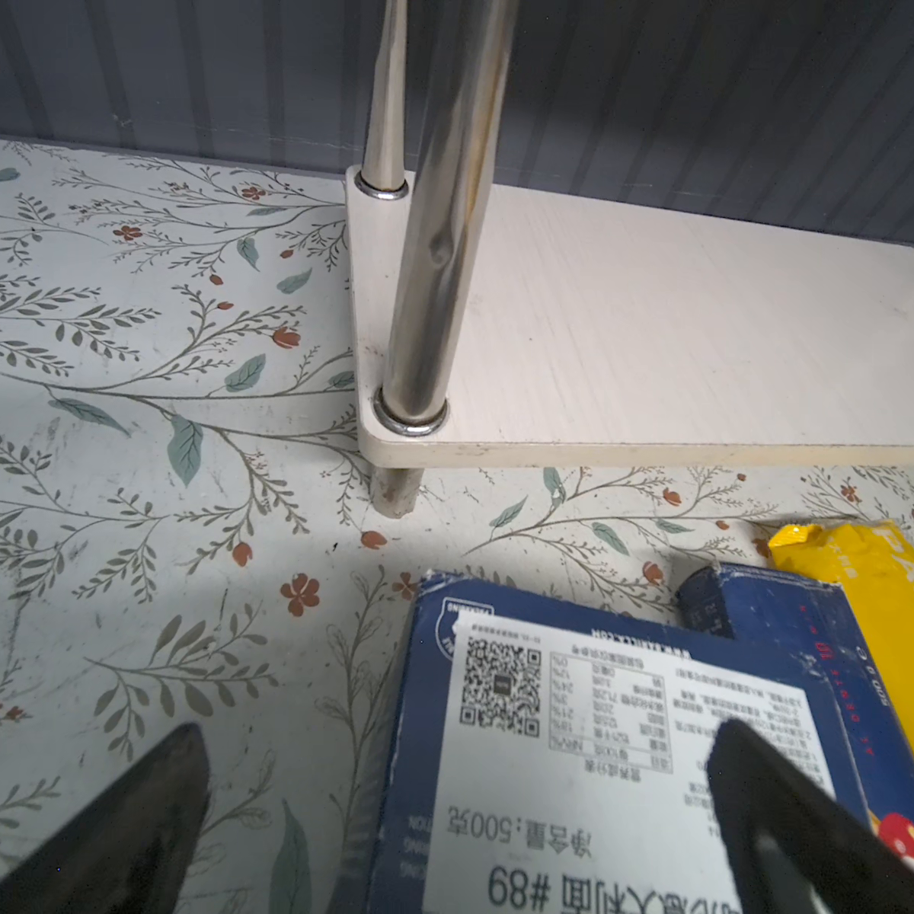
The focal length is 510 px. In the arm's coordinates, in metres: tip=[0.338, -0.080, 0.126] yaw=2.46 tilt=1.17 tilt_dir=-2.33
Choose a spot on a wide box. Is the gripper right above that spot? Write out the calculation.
Wide box: at (597, 712)
Spot straight below the gripper: (422, 794)
Gap right in the image ≈ 0.048 m
Gap up in the image ≈ 0.018 m
Image right, in the arm's axes = (cos(yaw), sin(yaw)) = (cos(2.46), sin(2.46)) = (-0.777, 0.630)
Image up, in the arm's axes = (-sin(yaw), cos(yaw)) = (-0.630, -0.777)
Move = gap right * image right + gap up * image up = 0.048 * (-0.777, 0.630) + 0.018 * (-0.630, -0.777) = (-0.049, 0.016) m
Target = tip + move = (0.338, -0.080) + (-0.049, 0.016) = (0.289, -0.064) m
Length of the move = sqrt((-0.049)^2 + 0.016^2) = 0.052 m
Lined up (within 0.02 m)? 0.052 >= 0.02, so no
